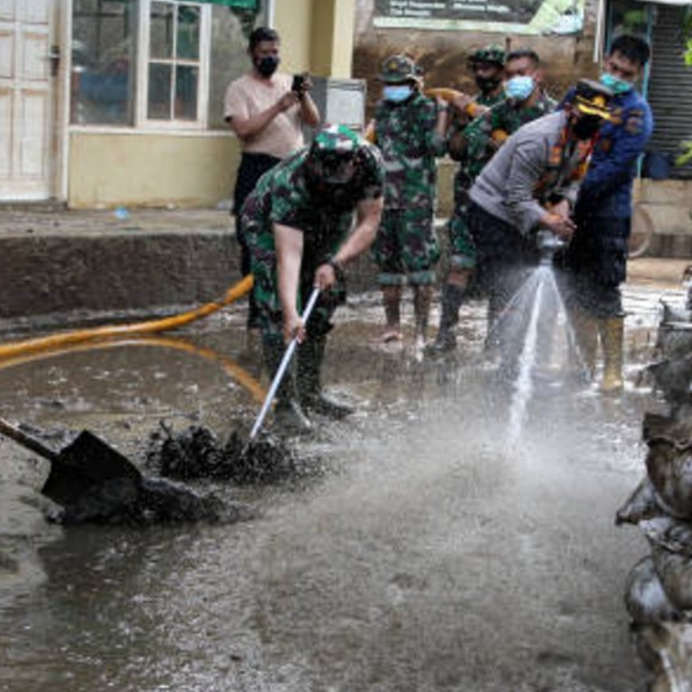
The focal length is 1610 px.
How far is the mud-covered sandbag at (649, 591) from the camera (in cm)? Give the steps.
Endpoints: (636, 563), (662, 622)
Physical size ≈ 16.3 cm
Size in pixels = √((662 − 636)² + (622 − 563)²) = 64 px
Depth = focal length × physical size ÷ size in pixels = 1610 × 16.3 ÷ 64 = 410.0 cm
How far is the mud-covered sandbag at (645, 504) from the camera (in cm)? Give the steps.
Endpoints: (615, 523), (658, 495)
Physical size ≈ 13.8 cm
Size in pixels = √((658 − 615)² + (523 − 495)²) = 51 px
Depth = focal length × physical size ÷ size in pixels = 1610 × 13.8 ÷ 51 = 435.6 cm
